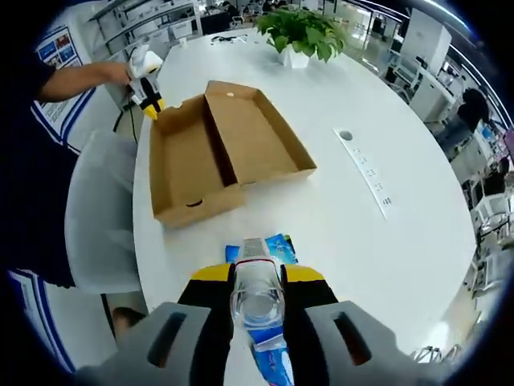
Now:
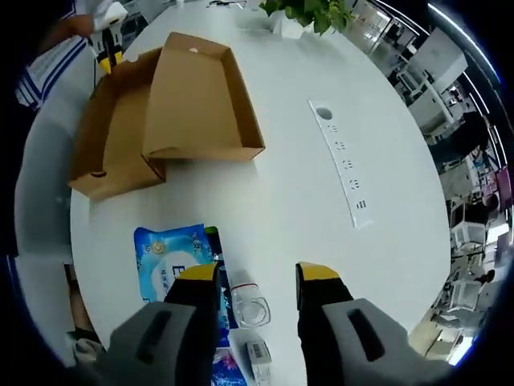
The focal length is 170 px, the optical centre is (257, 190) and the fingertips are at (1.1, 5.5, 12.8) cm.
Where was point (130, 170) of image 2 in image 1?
[223, 198]
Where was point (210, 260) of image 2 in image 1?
[293, 258]
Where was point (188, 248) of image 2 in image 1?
[275, 253]
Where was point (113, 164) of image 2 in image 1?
[204, 194]
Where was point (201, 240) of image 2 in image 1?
[285, 245]
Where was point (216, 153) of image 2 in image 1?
[283, 177]
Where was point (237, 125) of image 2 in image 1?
[288, 153]
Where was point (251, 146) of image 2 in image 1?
[306, 168]
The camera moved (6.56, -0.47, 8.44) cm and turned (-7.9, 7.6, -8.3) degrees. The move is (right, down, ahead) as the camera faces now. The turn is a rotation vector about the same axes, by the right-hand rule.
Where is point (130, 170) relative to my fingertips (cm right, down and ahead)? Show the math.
Same point in image 1: (223, 198)
Lens distortion: too large to triangulate
Depth by eye ≈ 17.3 cm
Right of the camera ≈ -16.4 cm
Down from the camera ≈ -2.5 cm
Offset = (right, down, depth) - fingertips = (-16.4, -2.5, 17.3) - (1.1, 5.5, 12.8) = (-17.5, -8.0, 4.5) cm
Between the fingers? no
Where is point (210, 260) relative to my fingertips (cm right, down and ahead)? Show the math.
Same point in image 1: (293, 258)
Lens distortion: too large to triangulate
Depth by eye ≈ 18.4 cm
Right of the camera ≈ -5.7 cm
Down from the camera ≈ 8.4 cm
Offset = (right, down, depth) - fingertips = (-5.7, 8.4, 18.4) - (1.1, 5.5, 12.8) = (-6.8, 2.9, 5.6) cm
Between the fingers? no
